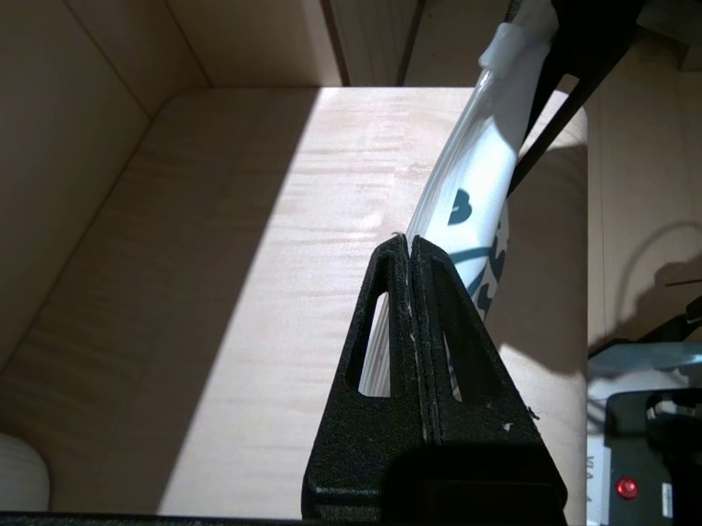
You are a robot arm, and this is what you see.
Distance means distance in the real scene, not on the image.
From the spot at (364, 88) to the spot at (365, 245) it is fifteen centimetres.
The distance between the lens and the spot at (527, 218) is twenty-nine centimetres.
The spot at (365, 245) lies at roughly thirty-one centimetres from the camera.
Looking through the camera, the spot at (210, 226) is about thirty-five centimetres away.
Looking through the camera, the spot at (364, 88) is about thirty-nine centimetres away.
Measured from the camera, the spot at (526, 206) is thirty centimetres away.
